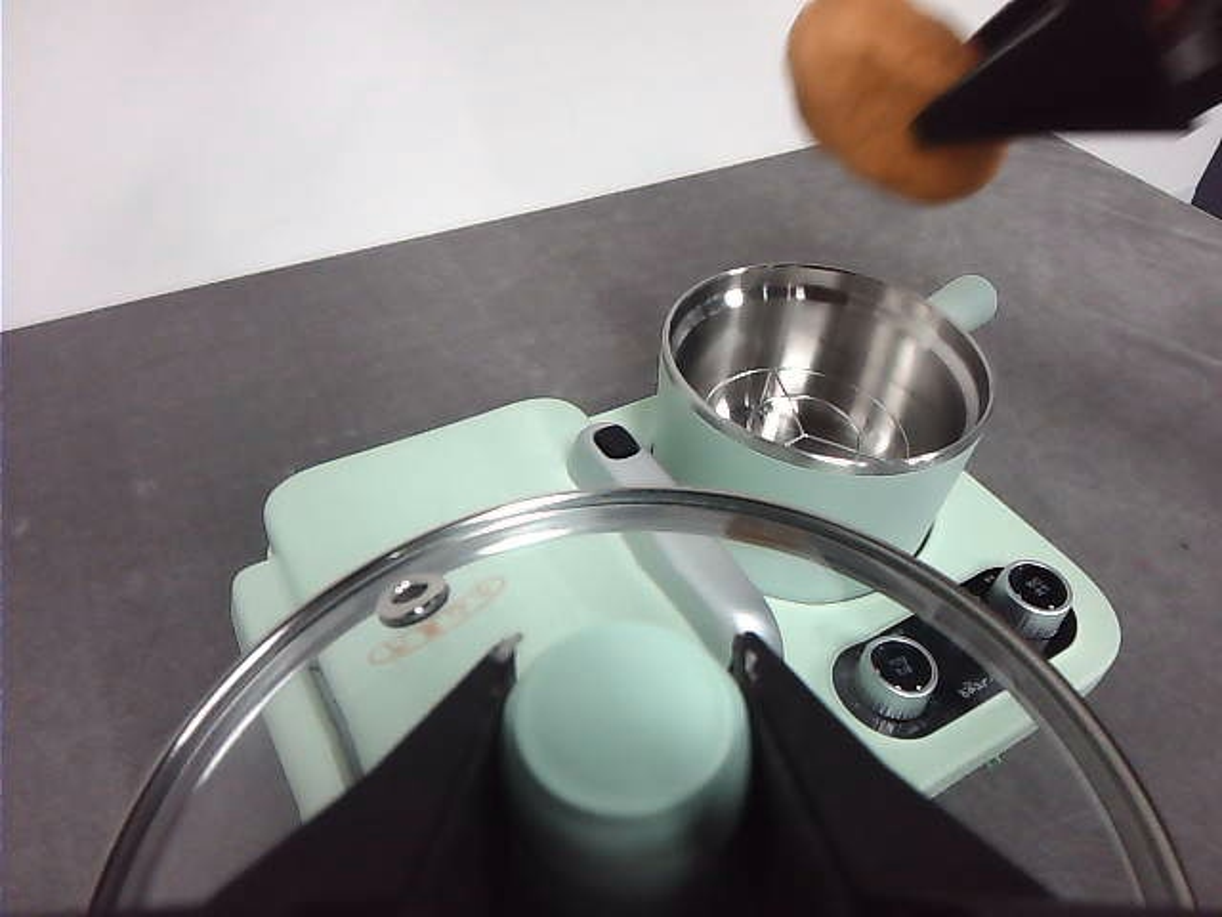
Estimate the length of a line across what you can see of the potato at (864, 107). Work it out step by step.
Actual span ~ 4.3 cm
Opposite edges: (807, 127), (962, 74)
Apparent span = sqrt((962 - 807)**2 + (127 - 74)**2) = 164 px
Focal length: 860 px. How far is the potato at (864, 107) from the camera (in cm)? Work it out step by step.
Depth = focal length * actual span / apparent span = 860 * 4.3 / 164 = 22.5 cm
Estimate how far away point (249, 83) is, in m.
0.590
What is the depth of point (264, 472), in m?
0.531
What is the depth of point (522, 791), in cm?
9.2
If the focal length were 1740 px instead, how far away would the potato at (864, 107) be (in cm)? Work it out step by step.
Depth = focal length * actual span / apparent span = 1740 * 4.3 / 164 = 45.6 cm
